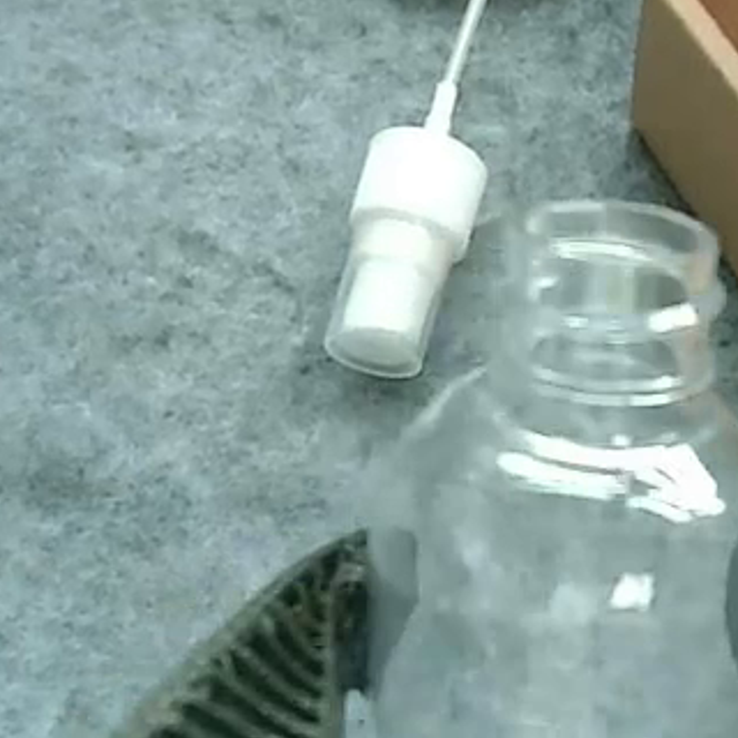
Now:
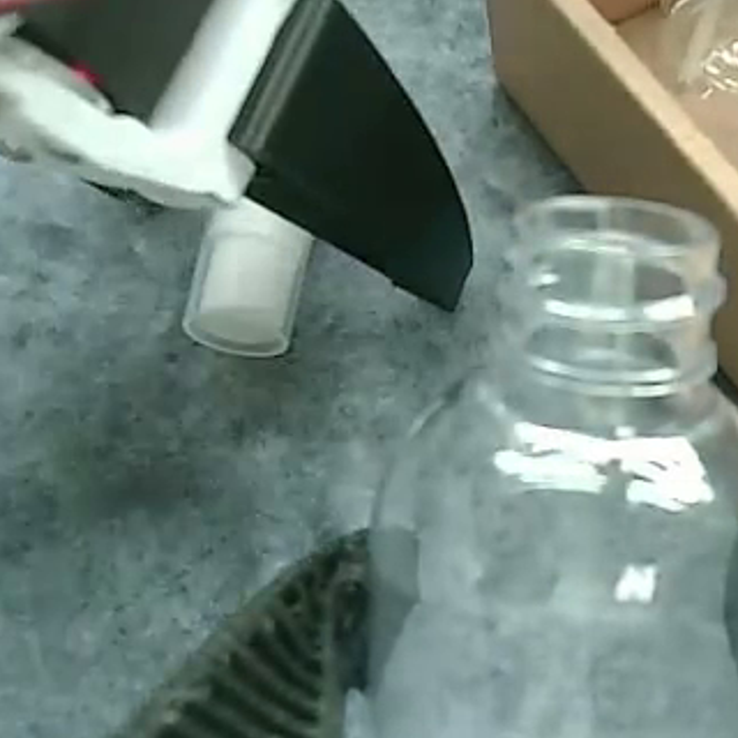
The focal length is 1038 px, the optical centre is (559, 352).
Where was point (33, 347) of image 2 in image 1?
[174, 348]
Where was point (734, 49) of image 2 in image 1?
out of view
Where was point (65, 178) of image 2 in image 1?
[213, 186]
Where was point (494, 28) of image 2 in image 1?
[637, 75]
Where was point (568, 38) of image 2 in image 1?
[722, 95]
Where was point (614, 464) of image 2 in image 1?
moved
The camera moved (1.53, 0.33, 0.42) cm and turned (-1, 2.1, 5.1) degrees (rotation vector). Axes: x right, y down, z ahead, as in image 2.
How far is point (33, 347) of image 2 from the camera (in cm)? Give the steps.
Match in image 1: (174, 348)
Lens distortion: small
Without the rotation = (174, 348) rotated by (1, -2.1, -5.1) degrees = (131, 366)
Disparity in x = 131 - 33 = 98 px
Pixels from centre = 131 - 559 = -428 px
Depth = (focal length * move right - pixels from centre * move ahead) / disparity = (1038 * 1.53 - (-428) * 0.42) / 98 = (1588.14 - (-179.76)) / 98 = 1767.9 / 98 = 18.0 cm
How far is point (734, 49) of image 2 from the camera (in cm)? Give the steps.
Match in image 1: out of view, so can't triangulate
Estimated depth ≈ 21.7 cm
